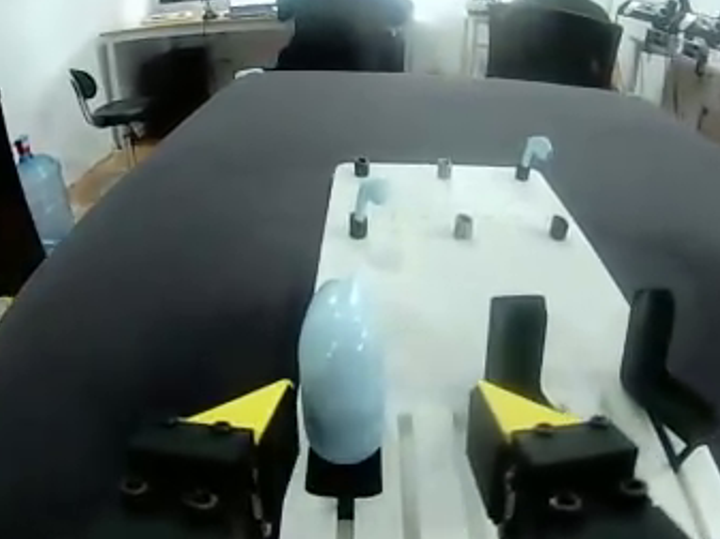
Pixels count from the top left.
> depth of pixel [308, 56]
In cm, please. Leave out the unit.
163.8
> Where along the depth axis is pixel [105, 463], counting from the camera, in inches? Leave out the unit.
5.4
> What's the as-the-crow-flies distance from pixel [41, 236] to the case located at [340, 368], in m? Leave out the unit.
1.731
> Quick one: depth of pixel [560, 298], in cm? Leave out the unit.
20.6
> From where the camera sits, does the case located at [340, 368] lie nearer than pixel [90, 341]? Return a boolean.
True
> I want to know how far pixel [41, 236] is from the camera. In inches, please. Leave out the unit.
53.9
